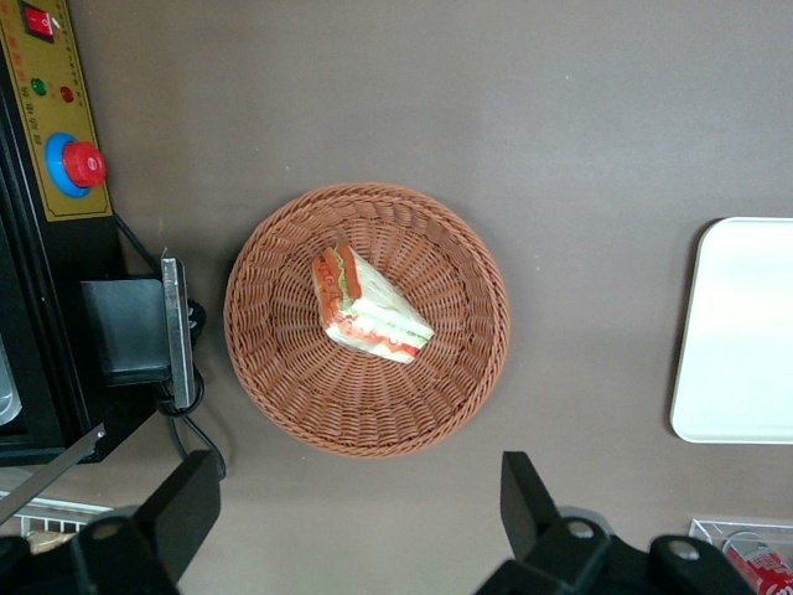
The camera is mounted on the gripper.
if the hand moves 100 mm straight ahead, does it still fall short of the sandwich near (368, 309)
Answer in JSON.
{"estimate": true}
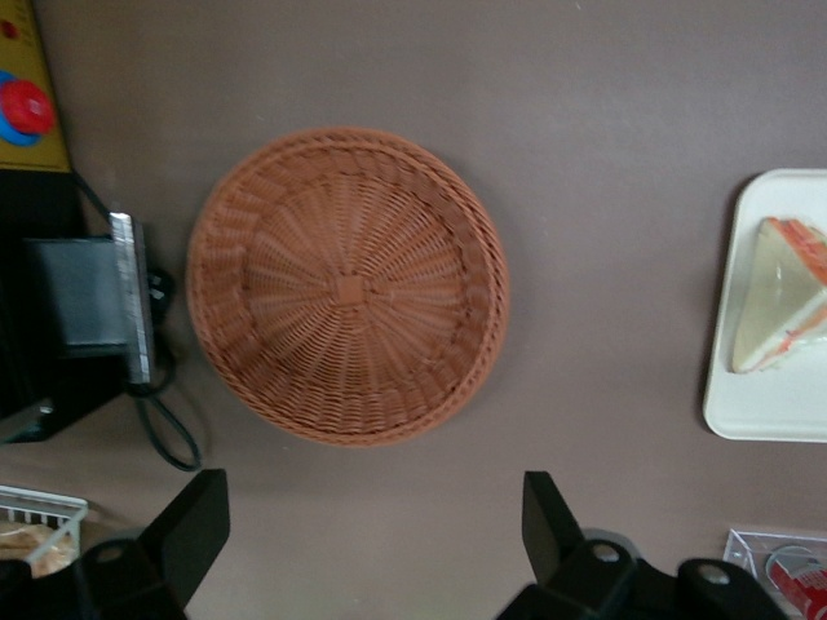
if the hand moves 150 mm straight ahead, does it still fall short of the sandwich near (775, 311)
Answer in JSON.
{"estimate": true}
